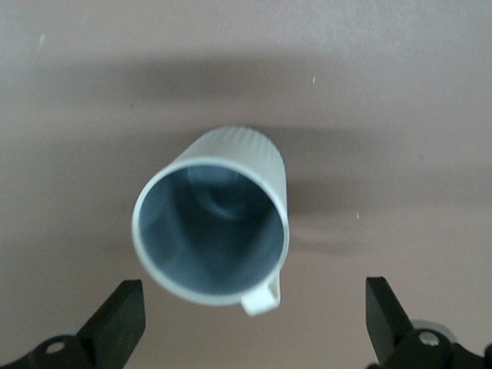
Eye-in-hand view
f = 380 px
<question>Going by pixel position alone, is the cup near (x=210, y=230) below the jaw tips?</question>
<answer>No.</answer>
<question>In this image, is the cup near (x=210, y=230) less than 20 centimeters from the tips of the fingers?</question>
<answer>Yes.</answer>
